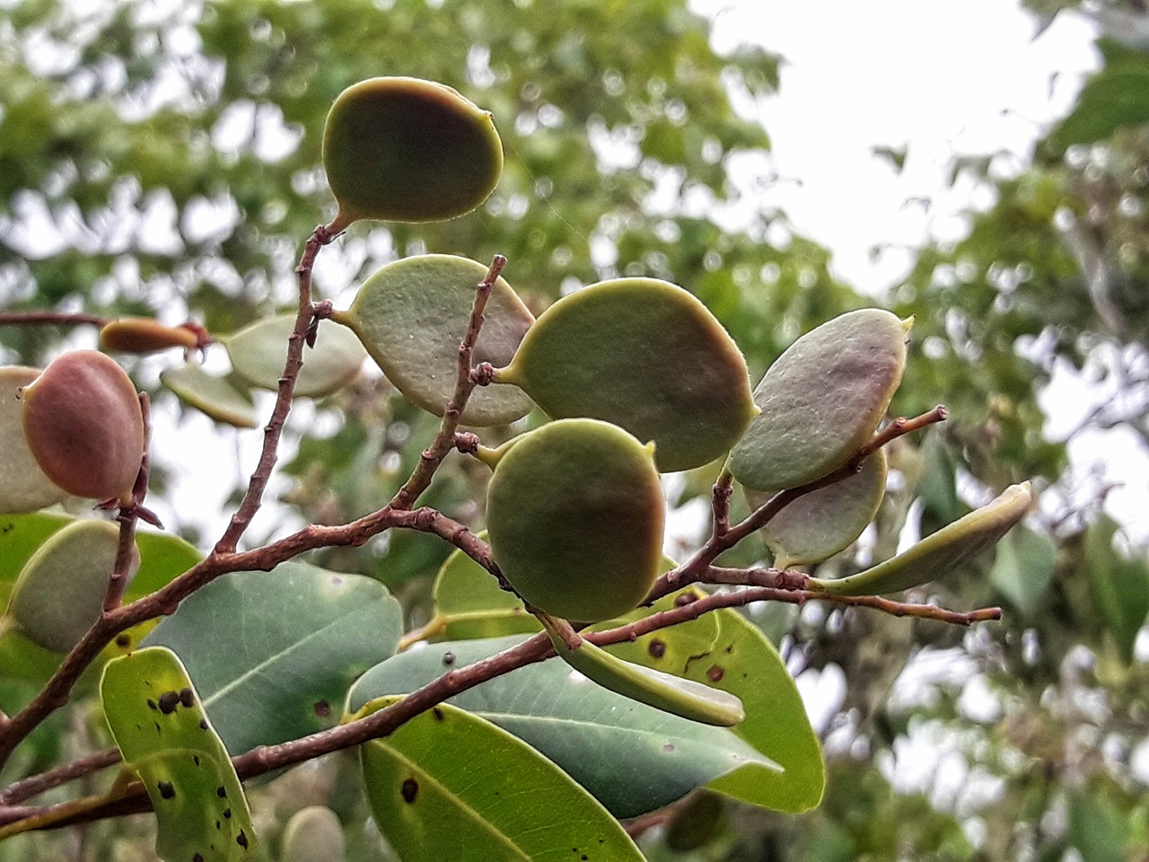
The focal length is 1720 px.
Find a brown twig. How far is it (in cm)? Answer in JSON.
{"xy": [282, 397], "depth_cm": 21.0}
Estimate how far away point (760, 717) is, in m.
0.252
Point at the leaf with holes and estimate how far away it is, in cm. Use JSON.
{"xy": [575, 726], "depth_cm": 23.9}
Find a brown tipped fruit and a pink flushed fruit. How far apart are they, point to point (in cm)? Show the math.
Brown tipped fruit: at (639, 368), depth: about 19.3 cm
Pink flushed fruit: at (85, 426), depth: about 21.2 cm
Gap in the image plane: about 6.8 cm
Depth gap = 21.2 - 19.3 = 1.9 cm
Straight-line distance = sqrt(gap in the image plane^2 + depth gap^2) = sqrt(6.8^2 + 1.9^2) = 7.1 cm
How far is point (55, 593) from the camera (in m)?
0.242
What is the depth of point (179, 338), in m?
0.303
